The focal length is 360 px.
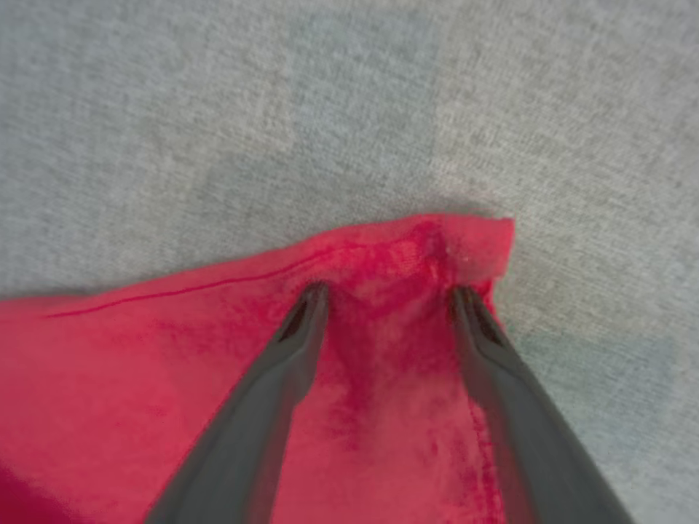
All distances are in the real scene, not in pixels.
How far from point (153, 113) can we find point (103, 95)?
16 millimetres

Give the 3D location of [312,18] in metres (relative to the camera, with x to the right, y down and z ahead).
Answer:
(-0.009, -0.060, 0.088)

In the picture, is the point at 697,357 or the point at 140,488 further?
the point at 140,488

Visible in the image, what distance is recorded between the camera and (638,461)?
10.6cm

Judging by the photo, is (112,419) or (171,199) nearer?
(171,199)

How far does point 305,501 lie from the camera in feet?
0.409

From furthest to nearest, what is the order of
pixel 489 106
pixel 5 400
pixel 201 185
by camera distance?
pixel 5 400 → pixel 201 185 → pixel 489 106

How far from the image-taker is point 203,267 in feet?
0.377

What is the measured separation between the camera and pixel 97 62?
0.325 feet

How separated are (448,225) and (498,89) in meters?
0.035

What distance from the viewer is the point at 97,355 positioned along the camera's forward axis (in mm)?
127

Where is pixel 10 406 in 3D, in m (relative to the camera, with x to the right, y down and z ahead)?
(-0.122, 0.052, 0.131)

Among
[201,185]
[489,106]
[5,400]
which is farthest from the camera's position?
[5,400]

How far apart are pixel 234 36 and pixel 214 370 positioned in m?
0.101

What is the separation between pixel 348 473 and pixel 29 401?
0.117 metres

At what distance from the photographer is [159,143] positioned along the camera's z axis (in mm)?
103

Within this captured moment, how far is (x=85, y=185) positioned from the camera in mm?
110

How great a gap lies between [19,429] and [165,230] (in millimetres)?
99

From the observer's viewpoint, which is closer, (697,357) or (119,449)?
(697,357)

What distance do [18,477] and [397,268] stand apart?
16.6 cm

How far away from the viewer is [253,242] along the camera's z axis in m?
0.109

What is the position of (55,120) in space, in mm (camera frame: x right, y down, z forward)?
(-85, -41, 106)

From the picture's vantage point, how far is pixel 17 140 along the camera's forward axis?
10.9 cm
